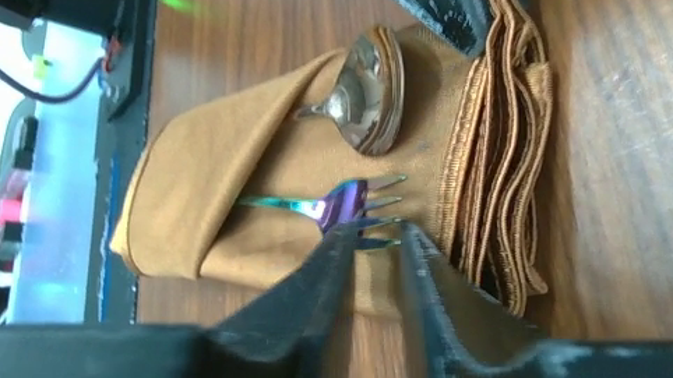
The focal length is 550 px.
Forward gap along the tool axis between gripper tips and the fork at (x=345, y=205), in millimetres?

18 mm.

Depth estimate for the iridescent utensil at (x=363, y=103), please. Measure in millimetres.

162 mm.

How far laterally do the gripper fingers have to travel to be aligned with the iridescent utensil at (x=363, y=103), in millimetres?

3 mm left.

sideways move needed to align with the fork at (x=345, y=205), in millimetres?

9 mm left.

